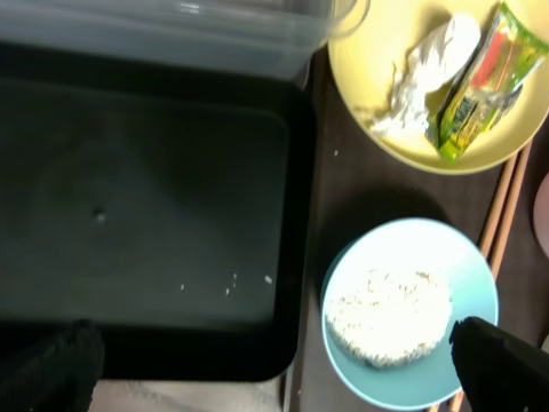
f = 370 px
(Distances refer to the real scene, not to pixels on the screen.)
d(the spot at pixel x=36, y=391, the spot at pixel x=23, y=348) - 211 millimeters
d(the spot at pixel x=264, y=274, the spot at pixel x=173, y=302) - 66 millimeters
d(the spot at pixel x=79, y=338, the spot at pixel x=42, y=117) - 208 millimeters
lens-to-spot at pixel x=42, y=117 distance - 241 millimeters
the spot at pixel x=204, y=245 depth - 257 millimeters
